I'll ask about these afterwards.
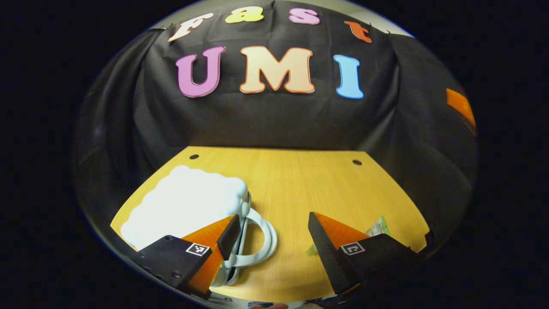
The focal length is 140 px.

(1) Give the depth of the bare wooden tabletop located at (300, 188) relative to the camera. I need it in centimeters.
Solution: Around 44.1 centimetres.
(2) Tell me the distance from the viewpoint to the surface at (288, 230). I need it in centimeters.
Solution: Around 29.4 centimetres.
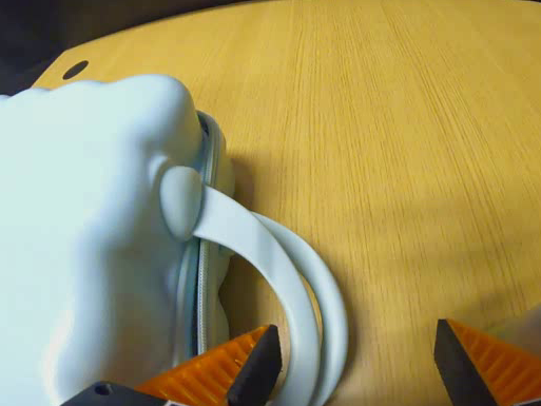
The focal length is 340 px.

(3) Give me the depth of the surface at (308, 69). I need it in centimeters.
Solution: Around 34.8 centimetres.
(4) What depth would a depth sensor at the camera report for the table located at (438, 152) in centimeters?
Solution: Around 24.9 centimetres.
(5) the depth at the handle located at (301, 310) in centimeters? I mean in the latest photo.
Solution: Around 15.2 centimetres.
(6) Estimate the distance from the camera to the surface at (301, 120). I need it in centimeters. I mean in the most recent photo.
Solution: Around 30.3 centimetres.
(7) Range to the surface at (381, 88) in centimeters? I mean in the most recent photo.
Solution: Around 30.6 centimetres.
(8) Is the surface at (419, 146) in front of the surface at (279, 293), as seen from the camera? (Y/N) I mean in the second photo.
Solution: N.
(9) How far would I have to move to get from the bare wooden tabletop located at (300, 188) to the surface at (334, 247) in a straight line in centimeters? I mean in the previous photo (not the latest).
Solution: Around 37.6 centimetres.
